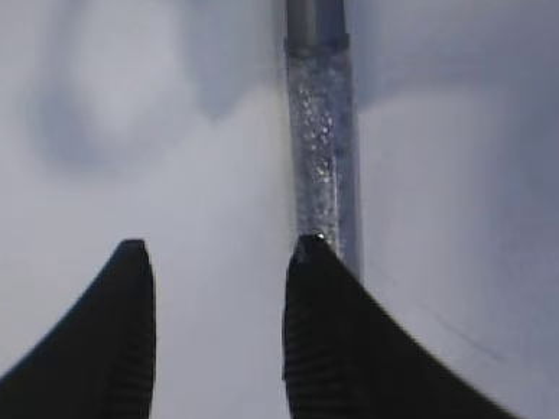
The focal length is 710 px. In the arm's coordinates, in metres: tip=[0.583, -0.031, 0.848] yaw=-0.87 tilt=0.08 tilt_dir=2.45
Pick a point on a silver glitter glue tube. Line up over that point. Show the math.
Silver glitter glue tube: pixel (321, 97)
Where the gripper would land: (229, 121)
Gap right in the image ≈ 0.020 m
Gap up in the image ≈ 0.012 m
Image right, in the arm's axes = (cos(yaw), sin(yaw)) = (cos(-0.87), sin(-0.87)) = (0.645, -0.764)
Image up, in the arm's axes = (-sin(yaw), cos(yaw)) = (0.764, 0.645)
Move = gap right · image right + gap up · image up = 0.020 · (0.645, -0.764) + 0.012 · (0.764, 0.645) = (0.022, -0.008) m
Goal = tip + move = (0.583, -0.031) + (0.022, -0.008) = (0.605, -0.039) m
Distance to move = √(0.022² + (-0.008)²) = 0.023 m
Lined up to begin with (within 0.02 m)? 0.023 ≥ 0.02, so no
